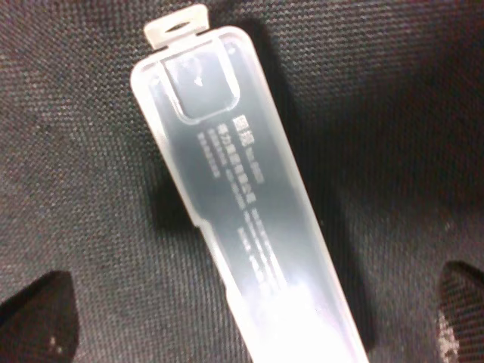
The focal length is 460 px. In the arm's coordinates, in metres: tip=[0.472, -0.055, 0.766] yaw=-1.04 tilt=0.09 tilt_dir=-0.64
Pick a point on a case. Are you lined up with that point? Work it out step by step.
Case: pixel (242, 205)
Where the gripper would land: (254, 272)
Error right in the image ≈ -0.003 m
Error up in the image ≈ 0.022 m
Image right, in the arm's axes = (cos(yaw), sin(yaw)) = (cos(-1.04), sin(-1.04)) = (0.506, -0.862)
Image up, in the arm's axes = (-sin(yaw), cos(yaw)) = (0.862, 0.506)
Move = error right × image right + error up × image up = -0.003 × (0.506, -0.862) + 0.022 × (0.862, 0.506) = (0.017, 0.014) m
Goal = tip + move = (0.472, -0.055) + (0.017, 0.014) = (0.489, -0.041) m
Length of the move = √(0.017² + 0.014²) = 0.022 m
Lined up (within 0.02 m)? 0.022 ≥ 0.02, so no
